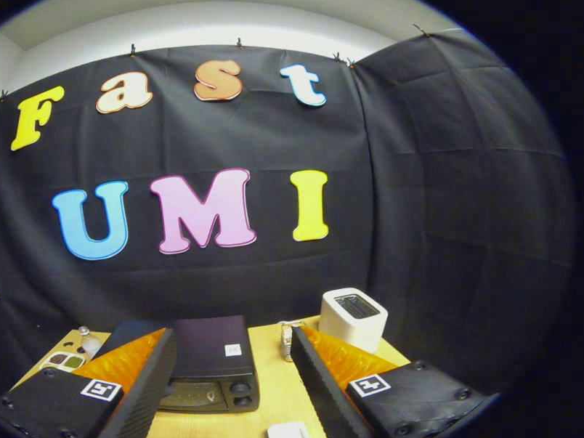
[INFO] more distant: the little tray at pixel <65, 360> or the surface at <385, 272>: The surface at <385, 272>
